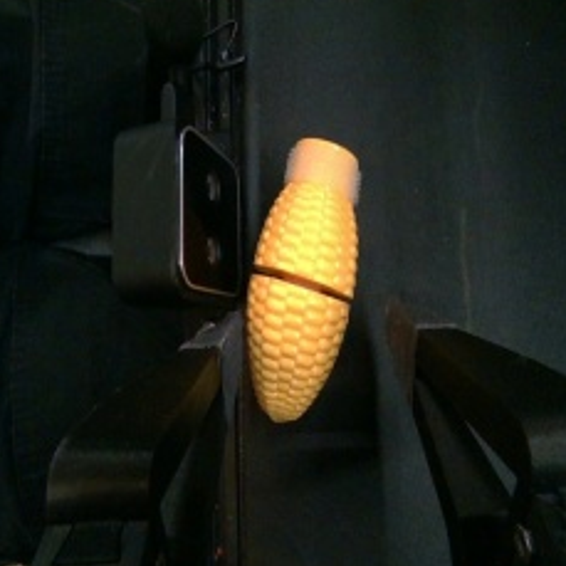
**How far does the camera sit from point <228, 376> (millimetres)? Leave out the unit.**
129

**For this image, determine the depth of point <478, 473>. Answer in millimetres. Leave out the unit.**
105

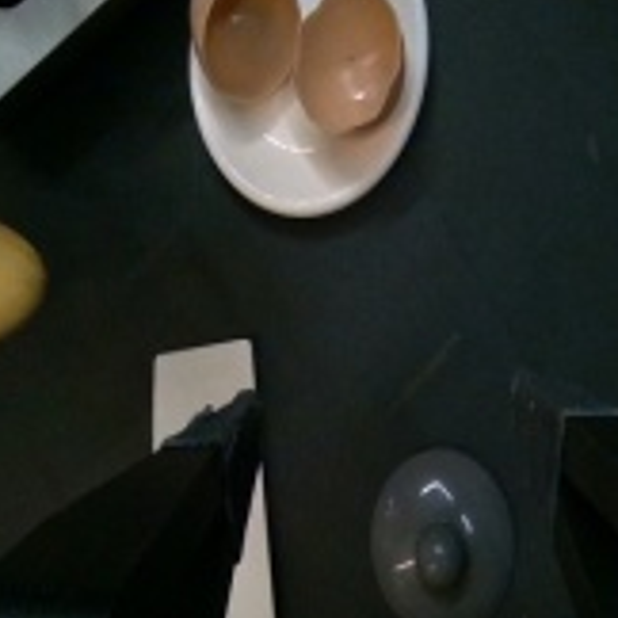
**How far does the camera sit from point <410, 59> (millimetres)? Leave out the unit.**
240

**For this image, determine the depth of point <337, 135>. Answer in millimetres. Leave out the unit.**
226

